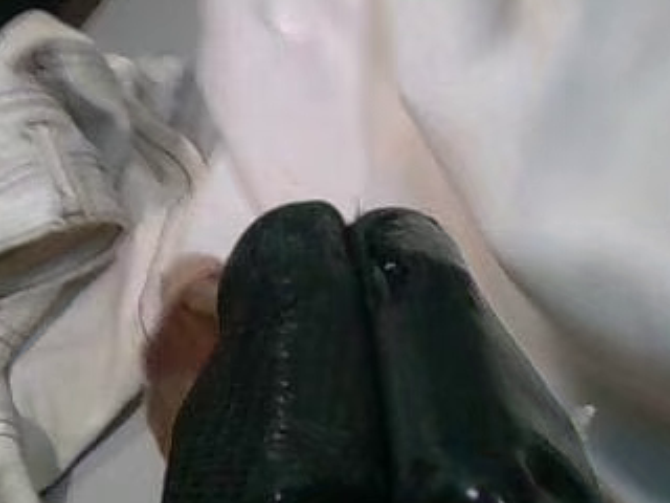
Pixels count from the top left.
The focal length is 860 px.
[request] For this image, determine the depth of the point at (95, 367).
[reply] 39.3 cm from the camera.
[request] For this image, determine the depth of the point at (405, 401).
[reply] 6.6 cm from the camera.
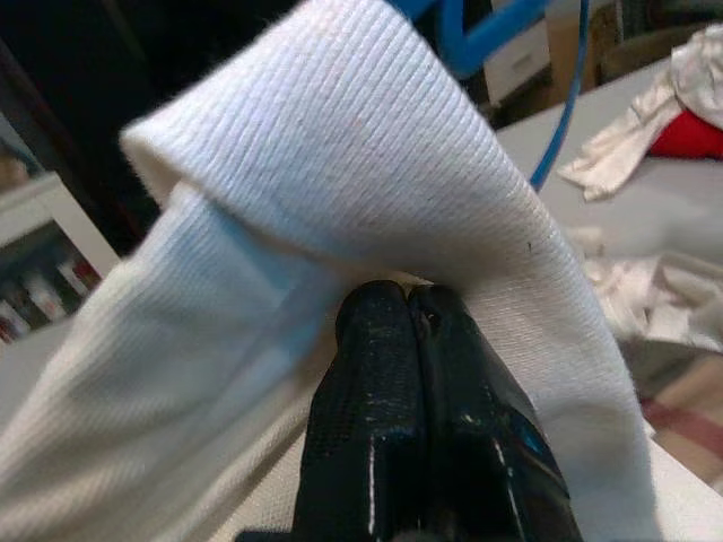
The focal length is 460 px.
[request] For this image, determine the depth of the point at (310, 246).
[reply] 7.4 cm from the camera.
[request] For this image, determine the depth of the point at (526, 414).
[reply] 6.3 cm from the camera.
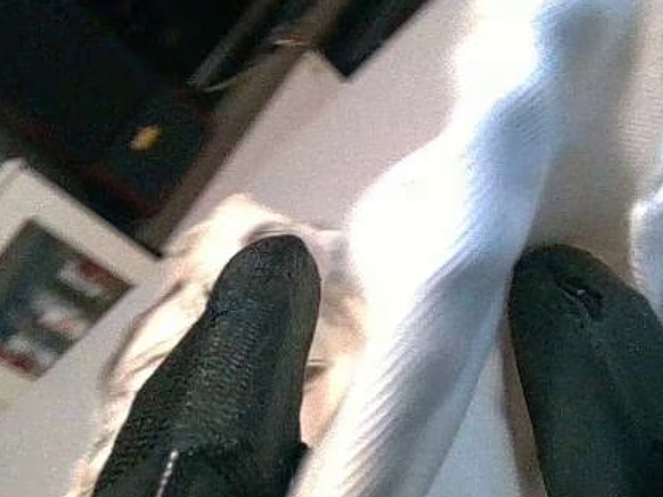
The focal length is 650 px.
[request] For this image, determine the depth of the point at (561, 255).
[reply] 8.8 cm from the camera.
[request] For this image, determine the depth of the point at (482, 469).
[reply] 8.9 cm from the camera.
